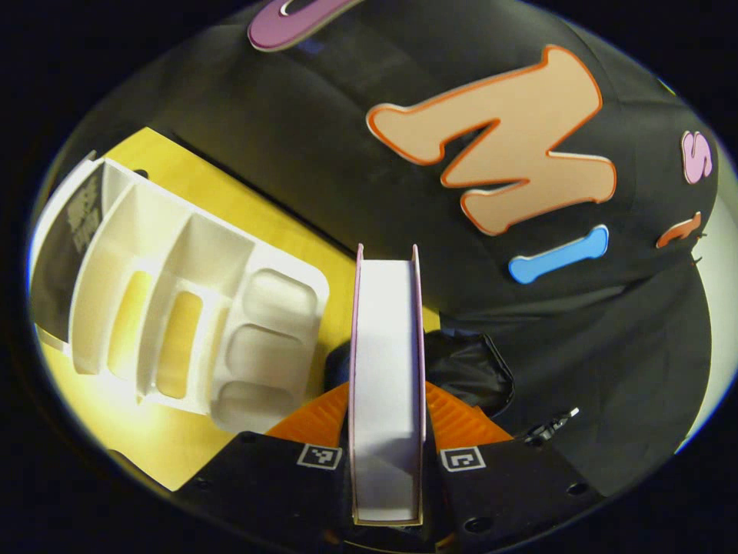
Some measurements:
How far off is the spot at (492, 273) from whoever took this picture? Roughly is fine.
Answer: Around 21 inches.
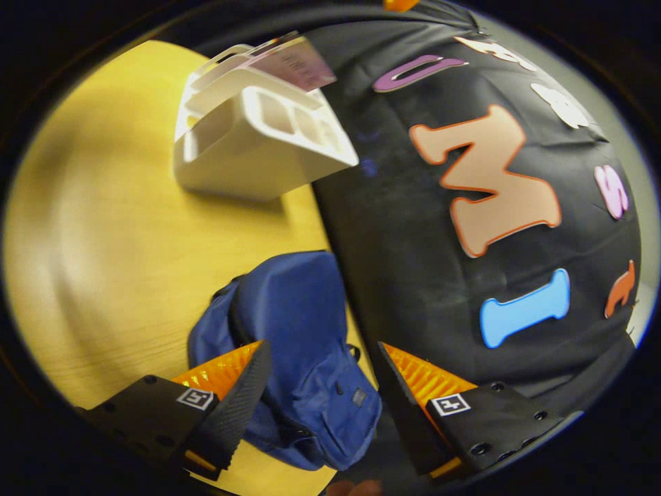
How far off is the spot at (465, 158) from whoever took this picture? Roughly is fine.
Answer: Around 17 inches.
